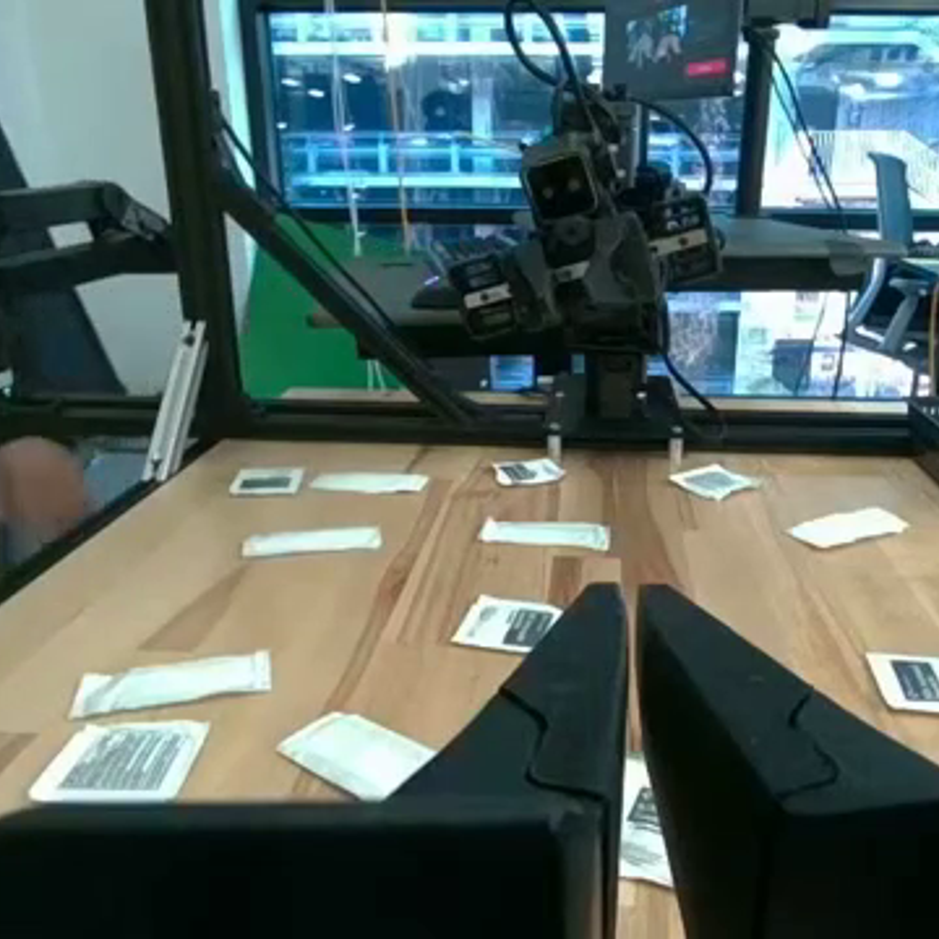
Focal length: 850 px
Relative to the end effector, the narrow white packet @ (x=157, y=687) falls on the left.
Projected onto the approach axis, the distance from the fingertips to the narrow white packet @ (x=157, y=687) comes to 25 centimetres.
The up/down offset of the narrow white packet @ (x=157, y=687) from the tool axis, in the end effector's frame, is 19 centimetres down.
